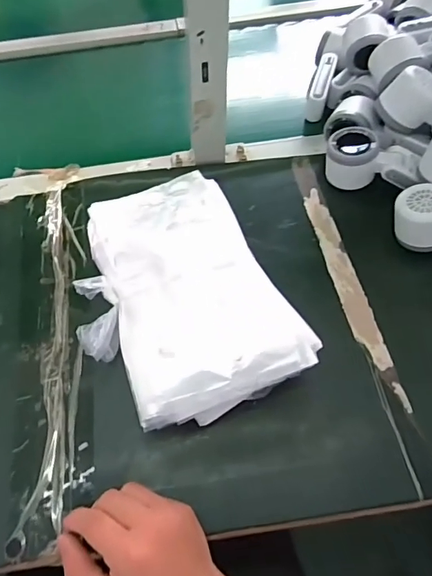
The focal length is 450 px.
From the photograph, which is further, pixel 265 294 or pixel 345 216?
pixel 345 216

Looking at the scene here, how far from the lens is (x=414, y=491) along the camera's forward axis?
15.98 inches

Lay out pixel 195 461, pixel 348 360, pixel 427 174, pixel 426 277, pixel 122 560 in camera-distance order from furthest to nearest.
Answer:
pixel 426 277 → pixel 427 174 → pixel 348 360 → pixel 195 461 → pixel 122 560

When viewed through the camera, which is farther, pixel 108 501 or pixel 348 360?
pixel 348 360

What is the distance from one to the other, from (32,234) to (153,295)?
0.209 metres

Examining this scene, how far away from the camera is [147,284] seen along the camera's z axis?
1.386ft

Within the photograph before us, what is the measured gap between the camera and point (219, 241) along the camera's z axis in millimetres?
459

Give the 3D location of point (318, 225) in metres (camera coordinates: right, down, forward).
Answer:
(0.119, -0.076, 0.541)

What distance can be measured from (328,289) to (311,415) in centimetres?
13.9

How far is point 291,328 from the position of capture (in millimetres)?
424

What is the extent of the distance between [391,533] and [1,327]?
3.702 feet

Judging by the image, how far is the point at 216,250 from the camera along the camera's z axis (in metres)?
0.450

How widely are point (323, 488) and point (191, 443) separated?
11.9 centimetres

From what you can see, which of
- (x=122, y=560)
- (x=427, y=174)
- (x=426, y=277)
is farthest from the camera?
(x=426, y=277)

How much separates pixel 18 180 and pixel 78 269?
184mm

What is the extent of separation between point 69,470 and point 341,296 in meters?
0.321

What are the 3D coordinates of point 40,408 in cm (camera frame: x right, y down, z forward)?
(-17.2, 11.6, 43.0)

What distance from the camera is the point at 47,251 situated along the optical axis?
515 millimetres

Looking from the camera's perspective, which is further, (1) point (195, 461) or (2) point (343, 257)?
(2) point (343, 257)

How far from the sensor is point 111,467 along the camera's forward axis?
0.401 meters

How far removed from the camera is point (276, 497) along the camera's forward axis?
1.324 feet

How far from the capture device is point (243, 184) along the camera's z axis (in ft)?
1.851

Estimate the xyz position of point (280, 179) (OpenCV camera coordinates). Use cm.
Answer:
(7.9, -14.0, 57.4)
